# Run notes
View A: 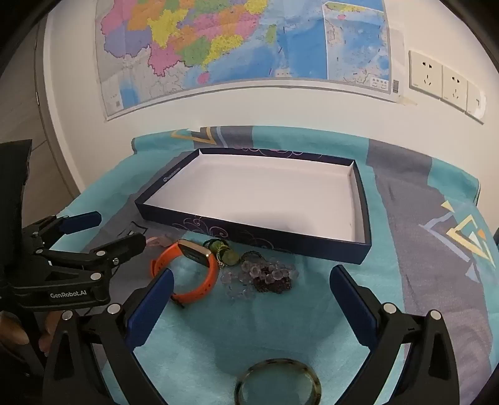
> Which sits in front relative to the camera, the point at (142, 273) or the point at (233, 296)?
The point at (233, 296)
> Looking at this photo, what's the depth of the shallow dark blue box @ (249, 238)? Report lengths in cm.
19.6 centimetres
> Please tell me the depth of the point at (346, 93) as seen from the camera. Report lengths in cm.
28.5 centimetres
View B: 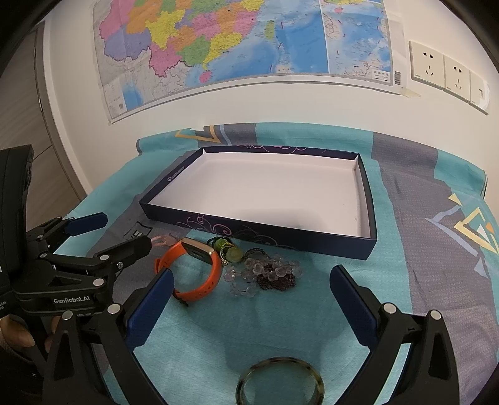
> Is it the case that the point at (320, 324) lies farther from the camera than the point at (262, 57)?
No
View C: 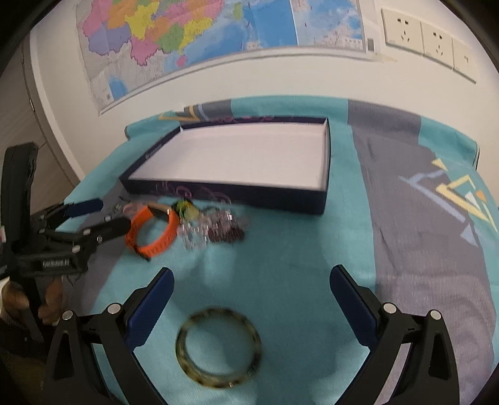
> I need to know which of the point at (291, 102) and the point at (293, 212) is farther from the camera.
The point at (291, 102)
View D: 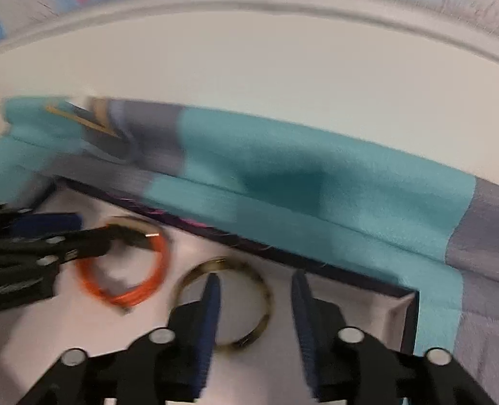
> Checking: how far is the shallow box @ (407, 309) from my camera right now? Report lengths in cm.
14.2 centimetres
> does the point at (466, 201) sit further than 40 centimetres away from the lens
No
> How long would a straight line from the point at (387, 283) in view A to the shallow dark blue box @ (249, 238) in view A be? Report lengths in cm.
15.3 centimetres
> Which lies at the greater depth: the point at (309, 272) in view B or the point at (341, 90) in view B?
The point at (341, 90) in view B
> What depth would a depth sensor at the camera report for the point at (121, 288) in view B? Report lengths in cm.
17.3 centimetres
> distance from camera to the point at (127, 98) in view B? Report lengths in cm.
45.7 centimetres
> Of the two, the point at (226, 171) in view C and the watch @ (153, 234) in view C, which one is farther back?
The point at (226, 171) in view C
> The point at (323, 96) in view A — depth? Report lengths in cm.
30.9 centimetres
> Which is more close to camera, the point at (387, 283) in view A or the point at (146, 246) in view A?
The point at (387, 283) in view A
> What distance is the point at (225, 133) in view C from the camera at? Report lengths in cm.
33.4 centimetres
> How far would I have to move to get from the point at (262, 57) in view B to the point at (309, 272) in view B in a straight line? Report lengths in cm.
39.8 centimetres
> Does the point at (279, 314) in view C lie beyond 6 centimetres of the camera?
Yes
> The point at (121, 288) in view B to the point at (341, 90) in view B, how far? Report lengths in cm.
47.9 centimetres
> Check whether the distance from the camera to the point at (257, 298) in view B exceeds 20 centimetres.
No
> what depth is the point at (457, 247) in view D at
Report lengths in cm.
20.4 centimetres
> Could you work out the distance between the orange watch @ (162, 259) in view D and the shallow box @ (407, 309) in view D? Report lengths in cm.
15.2 centimetres
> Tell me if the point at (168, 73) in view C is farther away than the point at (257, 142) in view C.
Yes
